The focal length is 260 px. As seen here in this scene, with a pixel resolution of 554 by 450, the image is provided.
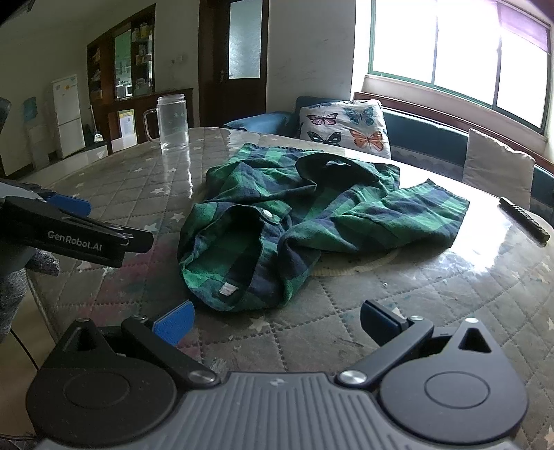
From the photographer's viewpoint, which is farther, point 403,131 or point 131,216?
point 403,131

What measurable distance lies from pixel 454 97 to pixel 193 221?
2.707 m

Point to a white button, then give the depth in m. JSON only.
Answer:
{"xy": [267, 214], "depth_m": 0.289}

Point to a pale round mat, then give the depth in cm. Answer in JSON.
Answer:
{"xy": [357, 268], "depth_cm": 26.0}

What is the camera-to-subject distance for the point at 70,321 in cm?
17.6

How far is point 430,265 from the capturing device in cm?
26.5

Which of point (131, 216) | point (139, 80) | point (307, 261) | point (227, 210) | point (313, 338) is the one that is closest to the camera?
point (313, 338)

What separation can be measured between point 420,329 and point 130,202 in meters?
0.415

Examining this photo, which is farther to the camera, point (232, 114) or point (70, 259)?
point (232, 114)

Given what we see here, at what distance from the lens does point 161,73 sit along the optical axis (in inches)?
97.60

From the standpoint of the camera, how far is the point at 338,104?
1648mm

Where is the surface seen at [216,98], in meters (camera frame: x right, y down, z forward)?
(-0.708, -1.652, 2.615)

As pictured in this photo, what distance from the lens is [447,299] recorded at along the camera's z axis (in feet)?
0.721

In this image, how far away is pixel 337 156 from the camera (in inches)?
15.65

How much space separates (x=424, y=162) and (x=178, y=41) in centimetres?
286.6

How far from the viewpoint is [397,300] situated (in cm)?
22.3

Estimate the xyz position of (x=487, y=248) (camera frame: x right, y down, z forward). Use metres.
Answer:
(0.321, 0.012, 0.296)

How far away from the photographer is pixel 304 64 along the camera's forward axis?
1.816 metres

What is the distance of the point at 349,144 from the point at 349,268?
1.483 meters

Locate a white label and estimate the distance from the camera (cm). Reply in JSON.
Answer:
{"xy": [227, 290], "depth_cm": 22.0}
